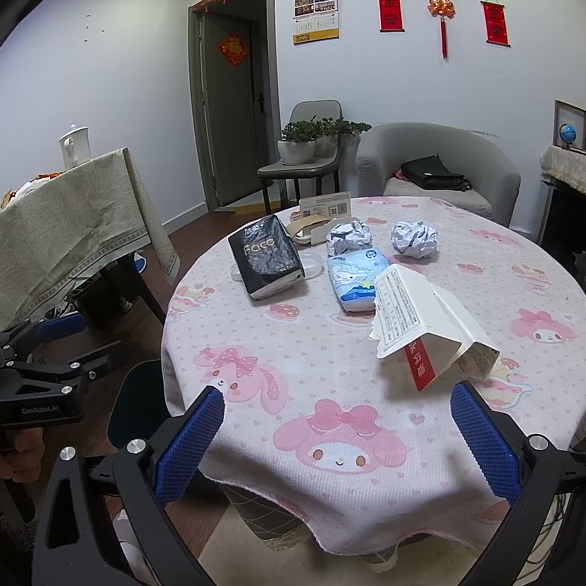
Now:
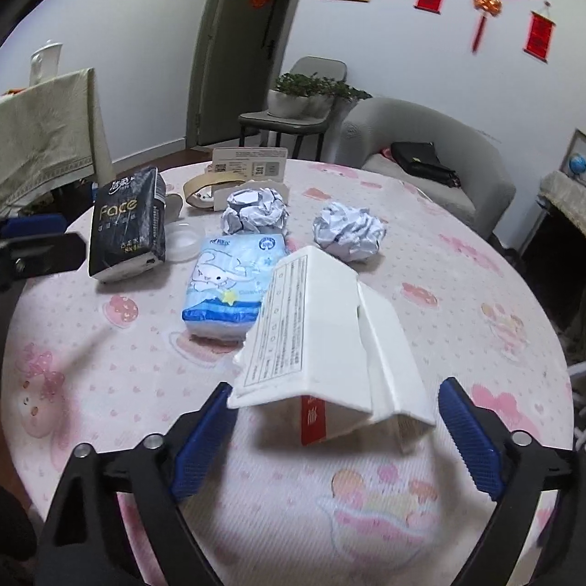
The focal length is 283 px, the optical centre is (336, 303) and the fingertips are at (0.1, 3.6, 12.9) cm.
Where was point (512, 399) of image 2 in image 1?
[547, 314]
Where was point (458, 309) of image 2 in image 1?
[497, 272]
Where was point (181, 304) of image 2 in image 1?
[330, 298]
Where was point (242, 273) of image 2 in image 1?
[364, 273]
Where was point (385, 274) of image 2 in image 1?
[444, 261]
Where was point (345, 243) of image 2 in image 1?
[416, 245]
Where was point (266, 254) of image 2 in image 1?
[373, 260]
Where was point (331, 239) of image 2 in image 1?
[407, 245]
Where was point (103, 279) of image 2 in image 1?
[257, 296]
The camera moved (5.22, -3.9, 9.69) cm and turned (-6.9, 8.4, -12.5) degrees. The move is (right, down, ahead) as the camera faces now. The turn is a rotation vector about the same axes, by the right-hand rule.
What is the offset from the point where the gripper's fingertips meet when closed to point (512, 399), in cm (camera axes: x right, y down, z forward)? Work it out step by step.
In image 1: (547, 314)
Lens distortion: large, but it has little effect on this depth
With the camera's turn undone = (547, 314) rotated by (6.9, -8.4, 12.5) degrees = (485, 318)
Shift in y = 318 − 399 = -81 px
Pixels from centre = 318 − 303 = 15 px
Depth = (focal length × move down − pixels from centre × move ahead) / shift = (283 × (-3.9) − 15 × 9.69) / (-81) = (-1103.7 − 145.35) / (-81) = -1249.05 / (-81) = 15.4 cm
Right of the camera ≈ 11.8 cm
Down from the camera ≈ 6.4 cm
Offset = (right, down, depth) − fingertips = (11.8, 6.4, 15.4) − (0.1, 3.6, 12.9) = (11.7, 2.8, 2.5) cm
If I closed now, would that point be between the fingertips? no
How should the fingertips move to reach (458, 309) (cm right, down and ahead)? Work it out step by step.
In image 1: (497, 272)
Lens distortion: large, but it has little effect on this depth
With the camera's turn undone = (497, 272) rotated by (6.9, -8.4, 12.5) degrees = (454, 270)
Shift in y = 270 − 309 = -39 px
Pixels from centre = 270 − 303 = -33 px
Depth = (focal length × move down − pixels from centre × move ahead) / shift = (283 × (-3.9) − (-33) × 9.69) / (-39) = (-1103.7 − (-319.77)) / (-39) = -783.93 / (-39) = 20.1 cm
Right of the camera ≈ 9.2 cm
Down from the camera ≈ 0.5 cm
Offset = (right, down, depth) − fingertips = (9.2, 0.5, 20.1) − (0.1, 3.6, 12.9) = (9.1, -3.1, 7.2) cm
If I closed now, would that point be between the fingertips? no
